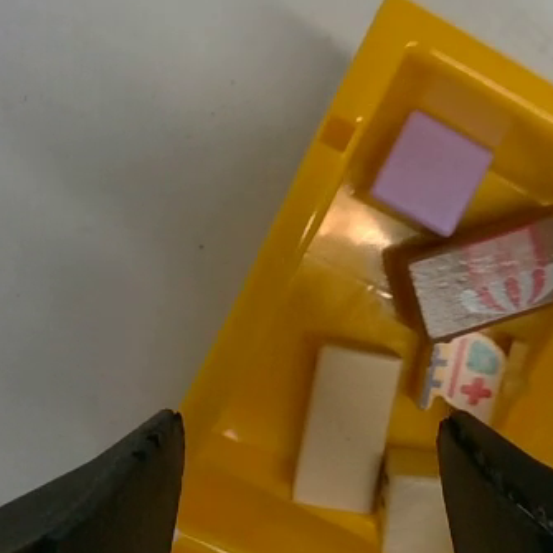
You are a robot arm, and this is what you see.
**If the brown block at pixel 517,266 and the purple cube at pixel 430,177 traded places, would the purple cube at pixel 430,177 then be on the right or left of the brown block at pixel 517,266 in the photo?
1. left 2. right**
2

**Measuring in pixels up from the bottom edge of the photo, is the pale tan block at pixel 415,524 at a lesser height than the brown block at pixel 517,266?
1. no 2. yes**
2

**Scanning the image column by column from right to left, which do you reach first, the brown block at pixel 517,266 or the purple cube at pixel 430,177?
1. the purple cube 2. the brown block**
2

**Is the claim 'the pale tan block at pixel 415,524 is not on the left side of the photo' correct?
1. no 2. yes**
2

